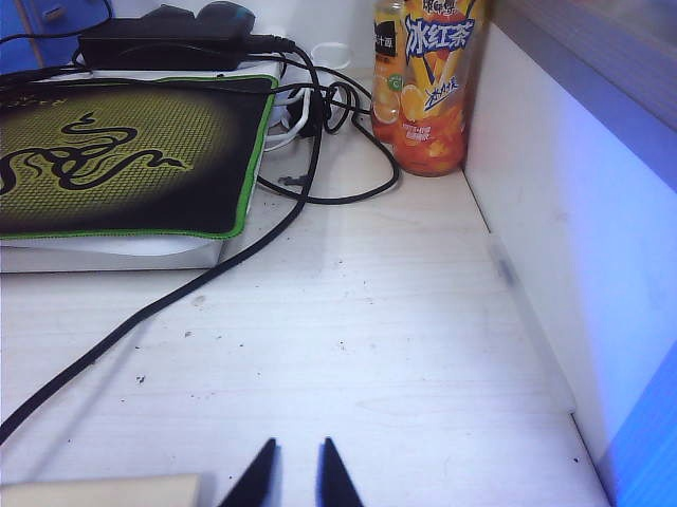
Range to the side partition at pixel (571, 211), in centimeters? 25.0 centimeters or so.
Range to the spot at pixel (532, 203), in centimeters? 29.9 centimeters or so.
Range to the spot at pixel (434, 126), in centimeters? 41.4 centimeters or so.
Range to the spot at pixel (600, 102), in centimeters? 22.6 centimeters or so.
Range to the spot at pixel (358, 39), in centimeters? 63.3 centimeters or so.
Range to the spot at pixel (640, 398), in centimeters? 19.4 centimeters or so.
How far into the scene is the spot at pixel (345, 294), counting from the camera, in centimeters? Close to 31.8 centimeters.
